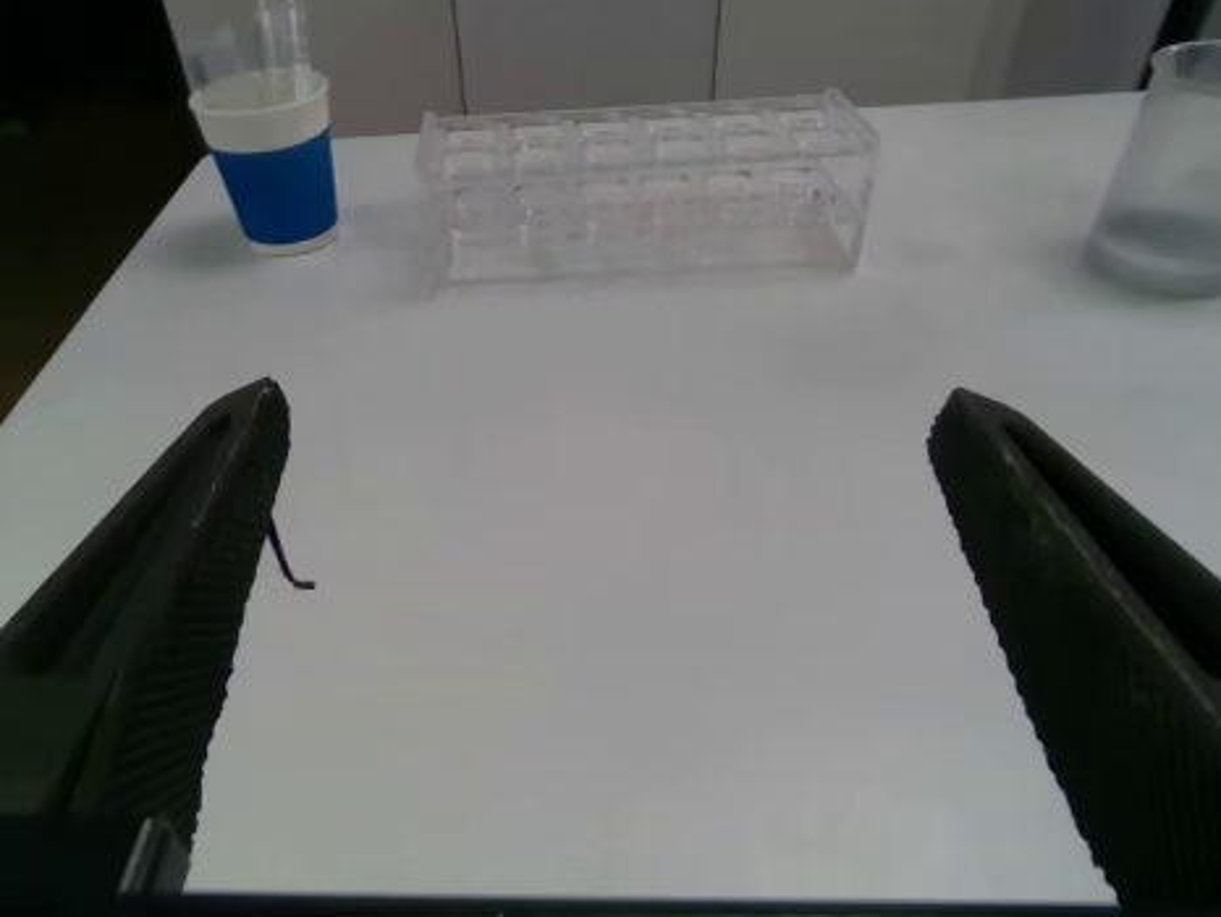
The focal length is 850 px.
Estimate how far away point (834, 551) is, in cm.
31.7
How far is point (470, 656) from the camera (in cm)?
29.2
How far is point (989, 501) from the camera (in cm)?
10.5
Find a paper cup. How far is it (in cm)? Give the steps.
Position in the image: (263, 127)
Endpoints: (256, 75), (272, 253)
Apparent size = √((272 − 256)² + (253 − 75)²) = 179 px
Physical size ≈ 10.1 cm
Distance from the camera = focal length × physical size / apparent size = 850 × 10.1 / 179 = 48.0 cm
